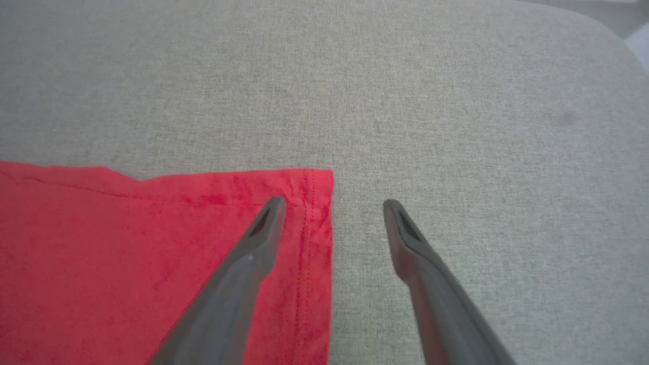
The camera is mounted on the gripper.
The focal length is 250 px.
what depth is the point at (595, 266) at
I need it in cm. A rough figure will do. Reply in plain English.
The point at (595, 266) appears at a camera distance of 14 cm.

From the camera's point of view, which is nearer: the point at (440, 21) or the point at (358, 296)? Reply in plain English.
Of the point at (440, 21) and the point at (358, 296), the shallower in depth is the point at (358, 296).

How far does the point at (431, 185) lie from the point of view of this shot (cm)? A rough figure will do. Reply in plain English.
The point at (431, 185) has a depth from the camera of 15 cm.

